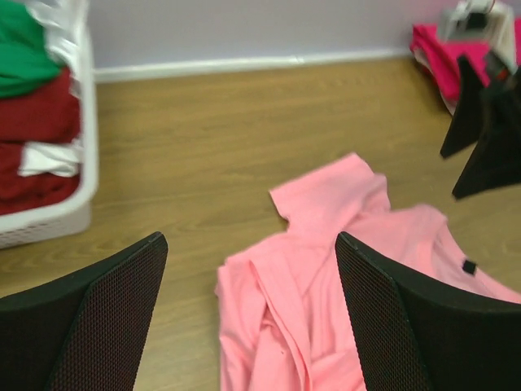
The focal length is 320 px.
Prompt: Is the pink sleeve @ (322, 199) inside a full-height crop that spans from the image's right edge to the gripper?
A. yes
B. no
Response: A. yes

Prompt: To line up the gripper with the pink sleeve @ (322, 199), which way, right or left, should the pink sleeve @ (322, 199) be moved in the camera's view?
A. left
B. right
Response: A. left

